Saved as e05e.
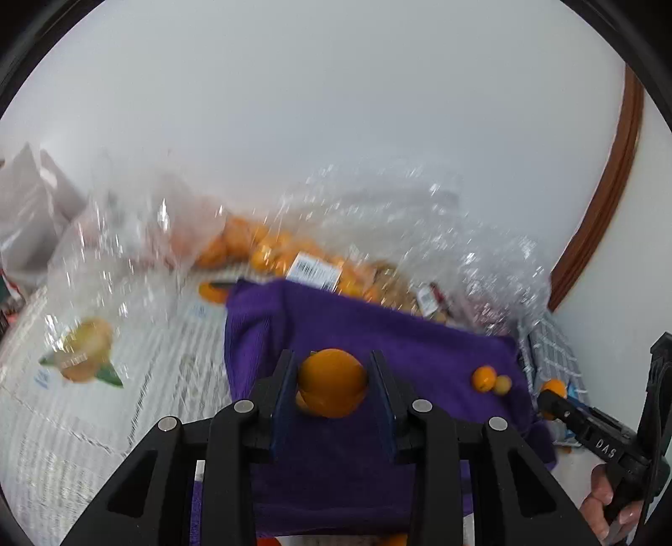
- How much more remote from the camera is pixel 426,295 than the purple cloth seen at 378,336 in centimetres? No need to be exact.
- 6 cm
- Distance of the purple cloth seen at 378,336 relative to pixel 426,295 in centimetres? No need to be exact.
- 11 cm
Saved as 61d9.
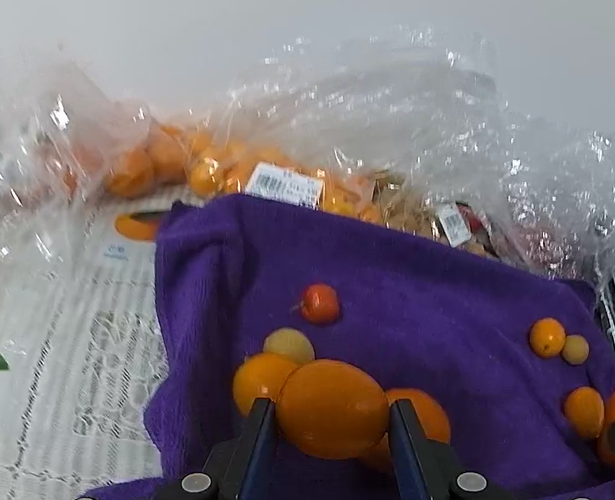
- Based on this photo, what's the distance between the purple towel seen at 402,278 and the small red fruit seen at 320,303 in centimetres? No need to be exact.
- 9 cm
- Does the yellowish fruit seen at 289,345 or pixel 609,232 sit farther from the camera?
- pixel 609,232
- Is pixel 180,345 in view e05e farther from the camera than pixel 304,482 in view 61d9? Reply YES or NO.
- YES
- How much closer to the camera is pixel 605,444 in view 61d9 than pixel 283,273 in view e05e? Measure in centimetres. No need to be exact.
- 13 cm
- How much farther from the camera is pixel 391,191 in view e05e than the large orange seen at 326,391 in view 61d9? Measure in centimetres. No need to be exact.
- 24 cm
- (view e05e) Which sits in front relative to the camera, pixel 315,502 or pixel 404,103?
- pixel 315,502
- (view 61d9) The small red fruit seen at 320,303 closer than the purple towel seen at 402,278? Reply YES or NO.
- YES
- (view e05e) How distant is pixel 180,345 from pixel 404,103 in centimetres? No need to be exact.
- 39 cm
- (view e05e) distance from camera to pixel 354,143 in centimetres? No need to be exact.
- 31 cm
